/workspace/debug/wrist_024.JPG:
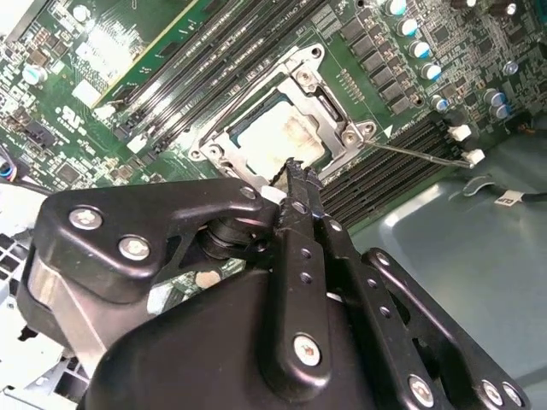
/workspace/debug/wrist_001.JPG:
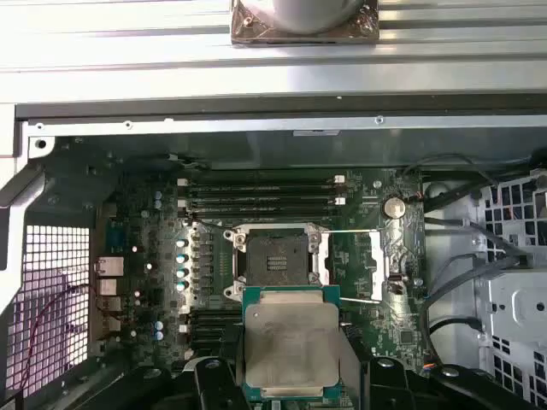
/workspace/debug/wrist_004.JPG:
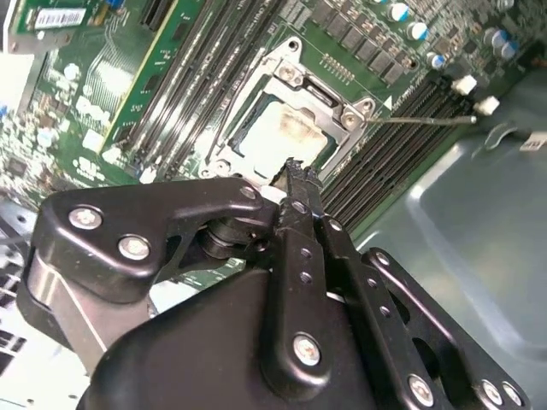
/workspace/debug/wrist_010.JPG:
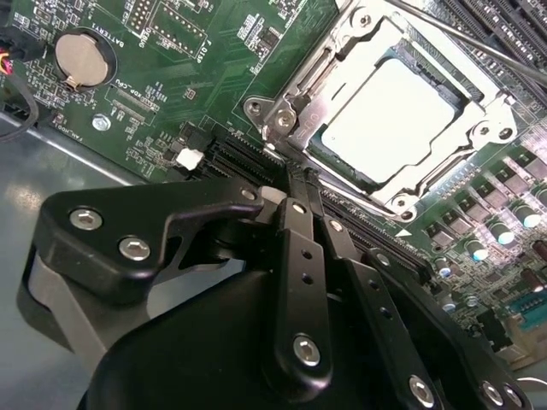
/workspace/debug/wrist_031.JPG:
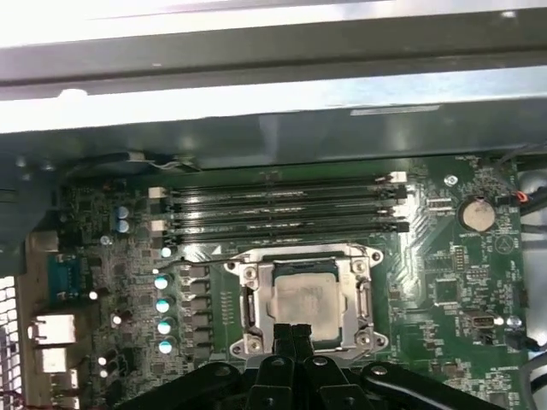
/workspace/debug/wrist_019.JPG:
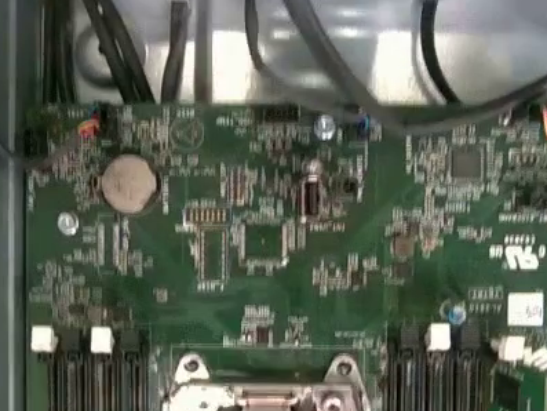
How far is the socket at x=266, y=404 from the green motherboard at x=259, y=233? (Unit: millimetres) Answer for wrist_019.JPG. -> Roughly 61mm.
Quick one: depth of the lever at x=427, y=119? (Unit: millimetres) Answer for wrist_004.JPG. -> It's about 203mm away.
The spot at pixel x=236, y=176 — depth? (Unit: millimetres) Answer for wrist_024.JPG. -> Roughly 217mm from the viewpoint.
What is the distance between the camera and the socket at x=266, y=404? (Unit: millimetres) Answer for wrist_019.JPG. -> It's about 192mm away.
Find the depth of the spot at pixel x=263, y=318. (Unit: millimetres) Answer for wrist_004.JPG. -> 72mm.
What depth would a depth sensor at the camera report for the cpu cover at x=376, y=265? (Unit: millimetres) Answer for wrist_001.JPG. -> 324mm.
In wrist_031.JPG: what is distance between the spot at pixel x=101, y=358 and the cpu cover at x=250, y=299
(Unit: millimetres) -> approx 101mm
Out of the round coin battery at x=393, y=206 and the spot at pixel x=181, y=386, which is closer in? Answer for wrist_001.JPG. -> It's the spot at pixel x=181, y=386.
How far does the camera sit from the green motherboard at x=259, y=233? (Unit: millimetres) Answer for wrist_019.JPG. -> 201mm, roughly.
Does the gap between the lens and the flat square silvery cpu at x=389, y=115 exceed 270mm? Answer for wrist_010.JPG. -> No.
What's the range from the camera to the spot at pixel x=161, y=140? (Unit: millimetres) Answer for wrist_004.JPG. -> The camera is 207mm from the spot at pixel x=161, y=140.
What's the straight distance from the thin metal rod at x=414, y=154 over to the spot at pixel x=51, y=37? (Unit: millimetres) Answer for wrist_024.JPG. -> Roughly 219mm in a straight line.
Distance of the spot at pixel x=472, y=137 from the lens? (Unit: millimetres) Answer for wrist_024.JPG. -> 197mm or so.
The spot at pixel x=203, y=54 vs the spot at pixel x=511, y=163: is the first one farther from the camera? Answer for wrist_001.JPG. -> Yes.
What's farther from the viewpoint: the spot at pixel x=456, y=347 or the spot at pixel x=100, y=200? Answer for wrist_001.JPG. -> the spot at pixel x=456, y=347
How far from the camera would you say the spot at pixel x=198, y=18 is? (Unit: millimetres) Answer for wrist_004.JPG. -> 173mm.
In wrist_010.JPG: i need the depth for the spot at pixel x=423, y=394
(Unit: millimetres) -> Approximately 64mm.
